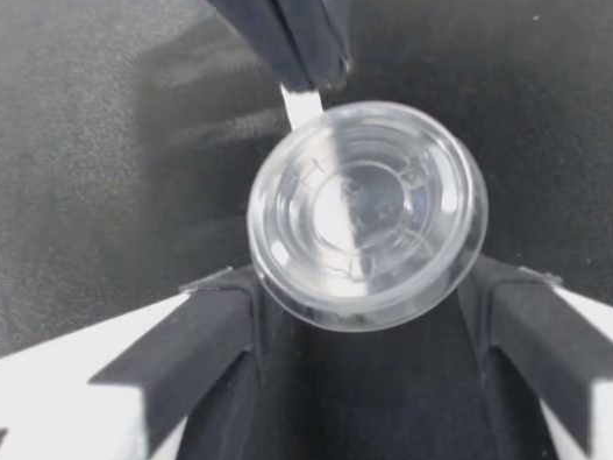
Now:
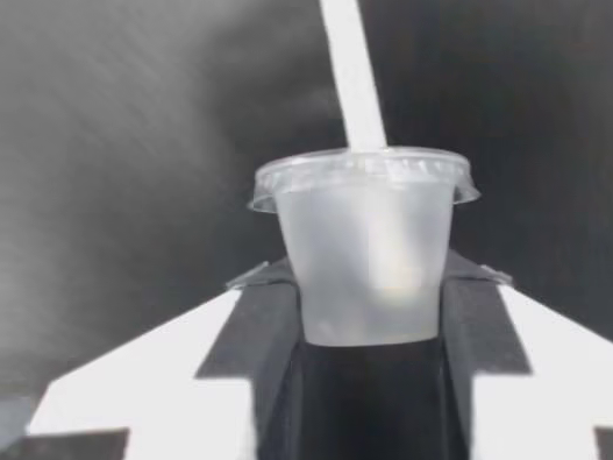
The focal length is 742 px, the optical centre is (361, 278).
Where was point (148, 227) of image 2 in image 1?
[83, 253]
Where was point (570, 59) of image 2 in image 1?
[515, 36]
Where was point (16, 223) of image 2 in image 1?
out of view
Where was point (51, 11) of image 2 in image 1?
out of view
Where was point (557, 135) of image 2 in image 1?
[507, 117]
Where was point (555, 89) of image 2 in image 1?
[501, 68]
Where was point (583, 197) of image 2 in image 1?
[540, 179]
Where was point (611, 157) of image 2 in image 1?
[566, 135]
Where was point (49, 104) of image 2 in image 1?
out of view
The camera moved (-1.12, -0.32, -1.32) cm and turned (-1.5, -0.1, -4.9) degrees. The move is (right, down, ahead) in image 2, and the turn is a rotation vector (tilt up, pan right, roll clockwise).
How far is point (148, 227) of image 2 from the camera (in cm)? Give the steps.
Same point in image 1: (83, 253)
Lens distortion: small
Corrected for the turn = (83, 253) rotated by (1.5, 0.1, 4.9) degrees = (88, 210)
Shift in x = 88 - 148 = -60 px
Pixels from centre = 88 - 361 = -273 px
Depth = (focal length × move right - pixels from centre × move ahead) / shift = (742 × (-1.12) - (-273) × (-1.32)) / (-60) = (-831.04 - 360.36) / (-60) = -1191.4 / (-60) = 19.9 cm
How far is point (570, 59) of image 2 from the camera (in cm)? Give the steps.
Same point in image 1: (515, 36)
Lens distortion: small
Corrected for the turn = (515, 36) rotated by (1.5, 0.1, 4.9) degrees = (539, 29)
Shift in x = 539 - 570 = -31 px
Pixels from centre = 539 - 361 = 178 px
Depth = (focal length × move right - pixels from centre × move ahead) / shift = (742 × (-1.12) - 178 × (-1.32)) / (-31) = (-831.04 - (-234.96)) / (-31) = -596.08 / (-31) = 19.2 cm
